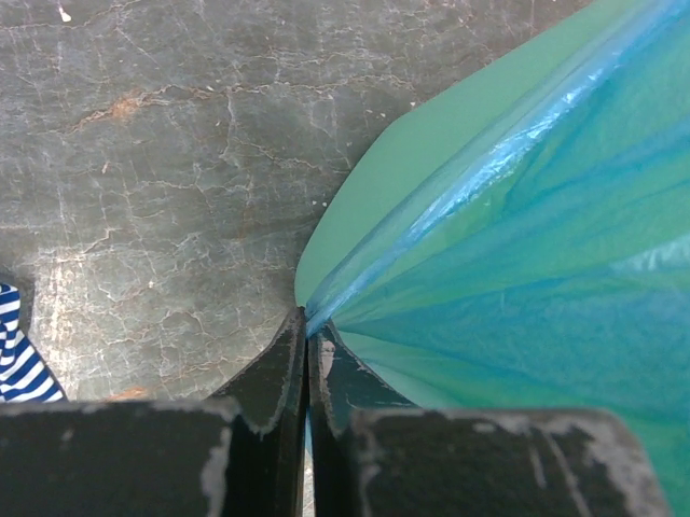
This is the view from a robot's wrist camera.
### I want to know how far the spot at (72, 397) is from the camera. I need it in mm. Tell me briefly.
Seen from the camera, the spot at (72, 397) lies at a depth of 254 mm.

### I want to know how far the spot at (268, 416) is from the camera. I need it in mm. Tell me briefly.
Seen from the camera, the spot at (268, 416) lies at a depth of 69 mm.

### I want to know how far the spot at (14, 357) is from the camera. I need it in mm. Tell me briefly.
Seen from the camera, the spot at (14, 357) lies at a depth of 235 mm.

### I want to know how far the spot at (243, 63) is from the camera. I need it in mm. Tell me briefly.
Seen from the camera, the spot at (243, 63) lies at a depth of 289 mm.

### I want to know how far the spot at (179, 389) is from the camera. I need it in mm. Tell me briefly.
Seen from the camera, the spot at (179, 389) lies at a depth of 278 mm.

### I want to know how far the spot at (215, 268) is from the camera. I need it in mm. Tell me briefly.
Seen from the camera, the spot at (215, 268) lies at a depth of 285 mm.

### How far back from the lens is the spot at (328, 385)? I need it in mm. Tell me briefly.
The spot at (328, 385) appears at a camera distance of 86 mm.

